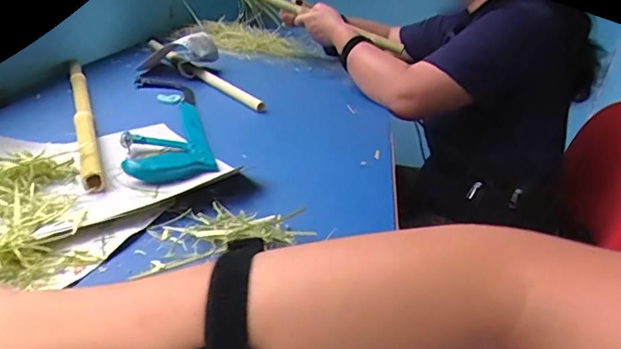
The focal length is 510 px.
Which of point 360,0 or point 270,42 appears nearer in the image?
point 270,42

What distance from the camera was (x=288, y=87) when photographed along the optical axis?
994mm

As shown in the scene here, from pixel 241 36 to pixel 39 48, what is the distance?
461 mm

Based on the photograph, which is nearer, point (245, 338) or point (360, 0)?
point (245, 338)

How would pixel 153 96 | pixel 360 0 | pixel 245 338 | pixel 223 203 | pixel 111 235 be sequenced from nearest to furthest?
pixel 245 338
pixel 111 235
pixel 223 203
pixel 153 96
pixel 360 0

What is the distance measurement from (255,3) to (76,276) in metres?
0.852

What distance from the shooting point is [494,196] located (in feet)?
3.279

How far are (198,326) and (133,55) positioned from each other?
0.963 m

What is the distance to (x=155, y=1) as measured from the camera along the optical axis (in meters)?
1.272

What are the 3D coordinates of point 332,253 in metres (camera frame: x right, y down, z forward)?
(0.011, 0.039, 0.250)

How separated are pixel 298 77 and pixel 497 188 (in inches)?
18.15

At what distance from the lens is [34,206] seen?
18.68 inches

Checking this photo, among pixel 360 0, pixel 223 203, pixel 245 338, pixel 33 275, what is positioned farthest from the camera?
pixel 360 0

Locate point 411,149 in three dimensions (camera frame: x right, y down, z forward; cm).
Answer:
(23.2, -5.8, 116.6)

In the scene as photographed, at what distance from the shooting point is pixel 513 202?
3.244ft

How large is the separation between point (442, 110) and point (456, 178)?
0.152m

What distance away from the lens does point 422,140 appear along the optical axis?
1120mm

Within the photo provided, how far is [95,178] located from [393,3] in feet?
3.069

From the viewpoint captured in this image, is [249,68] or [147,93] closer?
[147,93]

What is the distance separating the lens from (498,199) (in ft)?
3.307

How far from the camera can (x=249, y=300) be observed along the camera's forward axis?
0.768 ft

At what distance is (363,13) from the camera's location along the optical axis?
1417 mm

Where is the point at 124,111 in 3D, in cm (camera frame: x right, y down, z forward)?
(-28.8, -9.7, 78.7)
